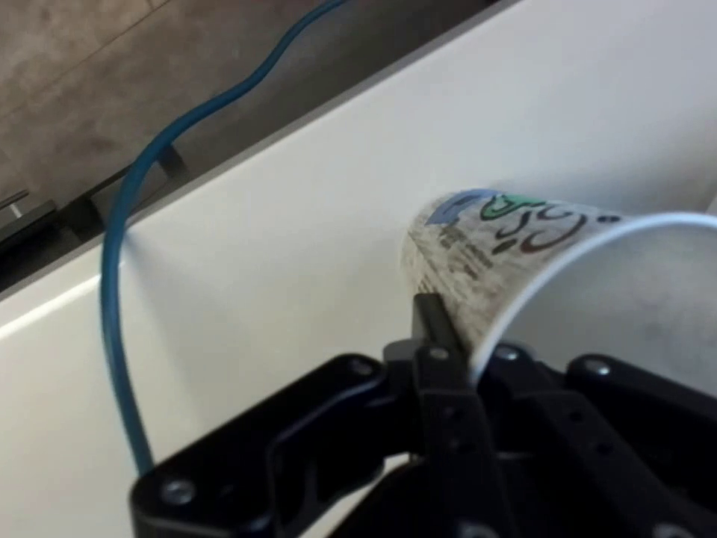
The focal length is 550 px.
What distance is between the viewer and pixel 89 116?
1152mm

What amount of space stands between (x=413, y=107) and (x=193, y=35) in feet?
3.196

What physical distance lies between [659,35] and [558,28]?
4.0 centimetres

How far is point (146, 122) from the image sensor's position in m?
1.149

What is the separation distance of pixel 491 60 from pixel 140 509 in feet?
0.697

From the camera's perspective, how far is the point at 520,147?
244 millimetres

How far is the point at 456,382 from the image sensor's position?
0.114m

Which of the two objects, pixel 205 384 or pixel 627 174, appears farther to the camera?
pixel 205 384

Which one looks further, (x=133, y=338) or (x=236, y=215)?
(x=133, y=338)

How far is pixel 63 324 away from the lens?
0.297m

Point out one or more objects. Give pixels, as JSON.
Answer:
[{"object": "styrofoam cup", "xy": [528, 223]}]

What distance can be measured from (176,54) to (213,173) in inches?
37.43

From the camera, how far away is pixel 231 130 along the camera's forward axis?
109.9 centimetres

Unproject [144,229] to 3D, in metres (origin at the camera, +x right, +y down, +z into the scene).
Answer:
(-0.106, -0.020, 0.269)

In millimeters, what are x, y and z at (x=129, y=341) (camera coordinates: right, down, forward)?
(-126, 40, 297)

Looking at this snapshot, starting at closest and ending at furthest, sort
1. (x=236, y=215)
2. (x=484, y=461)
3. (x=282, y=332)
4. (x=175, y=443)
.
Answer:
1. (x=484, y=461)
2. (x=236, y=215)
3. (x=282, y=332)
4. (x=175, y=443)

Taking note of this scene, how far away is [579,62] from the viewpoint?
229 millimetres

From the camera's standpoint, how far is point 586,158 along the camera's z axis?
245 mm
